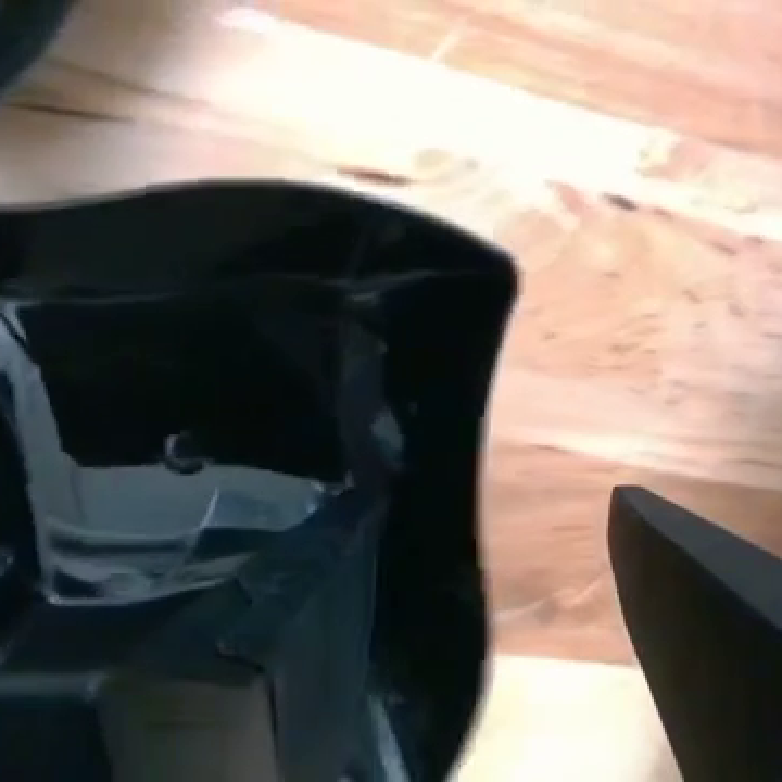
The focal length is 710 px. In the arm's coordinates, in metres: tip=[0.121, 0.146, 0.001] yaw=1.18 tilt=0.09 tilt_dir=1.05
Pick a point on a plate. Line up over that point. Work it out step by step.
Plate: pixel (229, 435)
Going straight down, the gripper lands at: (486, 462)
Error right in the image ≈ -0.043 m
Error up in the image ≈ 0.009 m
Image right, in the arm's axes = (cos(yaw), sin(yaw)) = (cos(1.18), sin(1.18)) = (0.381, 0.925)
Image up, in the arm's axes = (-sin(yaw), cos(yaw)) = (-0.925, 0.381)
Move = error right * image right + error up * image up = -0.043 * (0.381, 0.925) + 0.009 * (-0.925, 0.381) = (-0.025, -0.036) m
New position = tip + move = (0.121, 0.146) + (-0.025, -0.036) = (0.096, 0.110) m
Length of the move = sqrt((-0.025)^2 + (-0.036)^2) = 0.044 m
Lined up already (within 0.02 m)? 0.044 >= 0.02, so no
